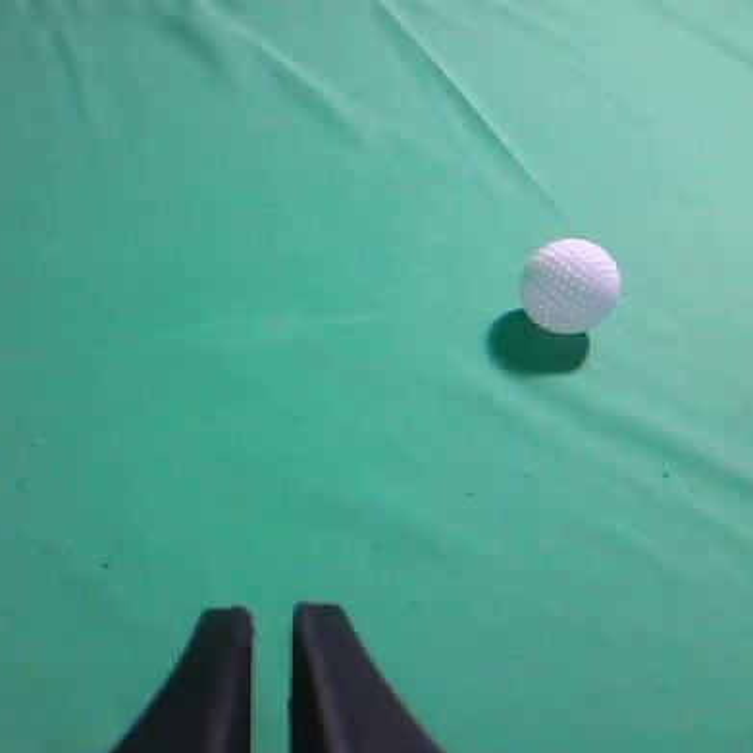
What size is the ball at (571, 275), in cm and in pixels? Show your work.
True size ≈ 3.8 cm
Edge pixels: (571, 239), (571, 334)
Apparent size = 334 − 239 = 95 px
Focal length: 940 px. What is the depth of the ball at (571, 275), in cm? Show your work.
Distance = focal length × true size ÷ apparent size = 940 × 3.8 ÷ 95 = 37.6 cm
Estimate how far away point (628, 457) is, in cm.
36.1
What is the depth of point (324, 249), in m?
0.443
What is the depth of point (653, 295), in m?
0.436
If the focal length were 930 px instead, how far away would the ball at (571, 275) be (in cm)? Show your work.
Distance = focal length × true size ÷ apparent size = 930 × 3.8 ÷ 95 = 37.2 cm
